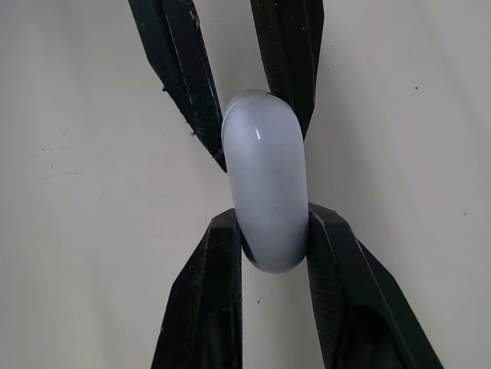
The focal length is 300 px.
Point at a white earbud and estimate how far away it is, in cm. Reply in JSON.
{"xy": [261, 134], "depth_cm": 7.3}
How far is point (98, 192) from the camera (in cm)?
17.3
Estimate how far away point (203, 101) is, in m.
0.09
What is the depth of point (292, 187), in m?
0.08
